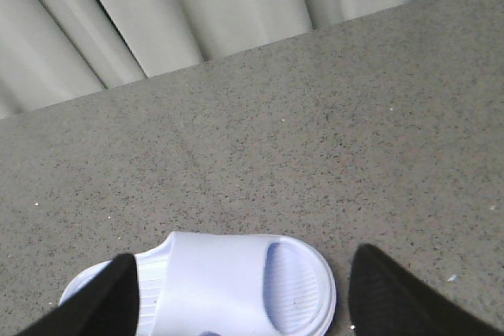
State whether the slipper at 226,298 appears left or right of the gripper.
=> left
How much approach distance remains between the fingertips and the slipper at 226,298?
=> approx. 150 millimeters
